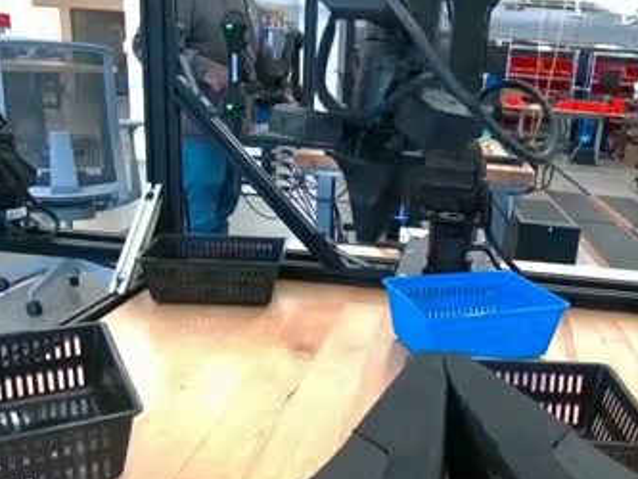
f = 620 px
the spot at [94, 73] z distance from camera - 2.85 meters
the spot at [23, 215] camera depth - 0.89 meters
depth reading for the spot at [629, 87] - 3.94 meters
sensor-to-spot at [123, 186] distance - 2.85 meters
point-to-point distance the spot at [94, 73]–the spot at [629, 87] - 3.21 meters
depth to the spot at [631, 106] - 3.93 meters
